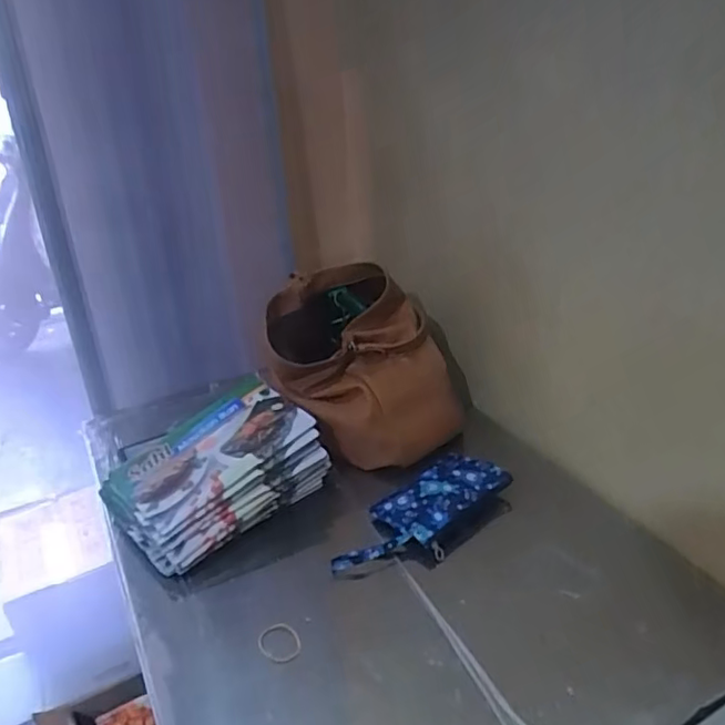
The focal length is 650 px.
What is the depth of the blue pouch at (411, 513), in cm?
87.0
